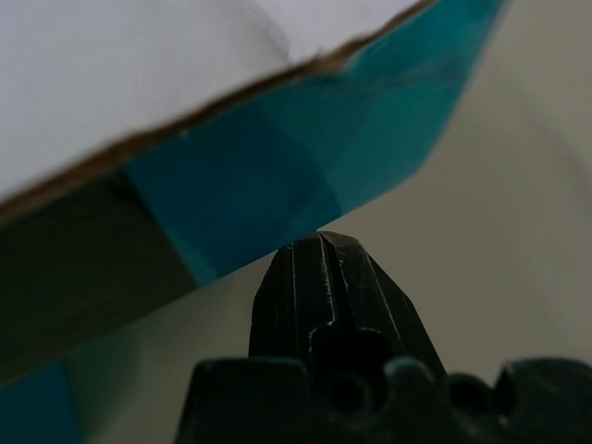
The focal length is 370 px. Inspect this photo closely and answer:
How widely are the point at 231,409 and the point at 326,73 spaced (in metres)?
0.056

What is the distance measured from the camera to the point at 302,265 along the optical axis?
0.242 ft

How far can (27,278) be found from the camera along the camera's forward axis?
66 millimetres

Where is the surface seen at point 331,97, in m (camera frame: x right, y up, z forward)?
(0.007, 0.023, 0.068)

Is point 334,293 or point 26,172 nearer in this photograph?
point 334,293

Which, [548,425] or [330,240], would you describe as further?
[330,240]

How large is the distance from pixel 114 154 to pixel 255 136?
25 millimetres

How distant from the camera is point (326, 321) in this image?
63 mm

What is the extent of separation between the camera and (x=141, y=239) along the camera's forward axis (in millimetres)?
70

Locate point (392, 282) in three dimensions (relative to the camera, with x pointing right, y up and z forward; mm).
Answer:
(20, -12, 73)

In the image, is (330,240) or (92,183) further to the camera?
(330,240)

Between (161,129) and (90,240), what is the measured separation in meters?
0.024

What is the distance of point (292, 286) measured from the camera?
0.070 m

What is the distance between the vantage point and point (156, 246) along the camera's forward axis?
0.074 meters

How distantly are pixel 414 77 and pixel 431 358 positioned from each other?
5.6 centimetres

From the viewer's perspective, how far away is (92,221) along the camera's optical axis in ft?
0.200

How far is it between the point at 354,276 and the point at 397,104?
1.52 inches

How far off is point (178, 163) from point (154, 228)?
1.6 cm

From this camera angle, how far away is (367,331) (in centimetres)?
6.2

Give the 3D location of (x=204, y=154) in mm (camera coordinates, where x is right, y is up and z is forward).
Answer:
(-15, 12, 63)

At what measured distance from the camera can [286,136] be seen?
6.9cm
